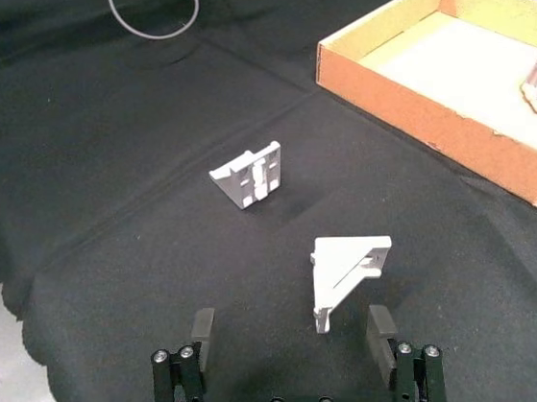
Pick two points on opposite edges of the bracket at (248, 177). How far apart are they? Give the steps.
Actual size ≈ 4.2 cm
Endpoints: (225, 191), (279, 160)
Apparent size = √((279 − 225)² + (191 − 160)²) = 62 px
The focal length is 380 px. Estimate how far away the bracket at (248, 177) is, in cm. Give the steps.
Depth = focal length × actual size / apparent size = 380 × 4.2 / 62 = 25.7 cm
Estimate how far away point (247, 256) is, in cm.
23.5
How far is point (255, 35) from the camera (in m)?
0.400
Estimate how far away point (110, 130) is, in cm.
31.4
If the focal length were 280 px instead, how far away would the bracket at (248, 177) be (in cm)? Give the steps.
Depth = focal length × actual size / apparent size = 280 × 4.2 / 62 = 19.0 cm
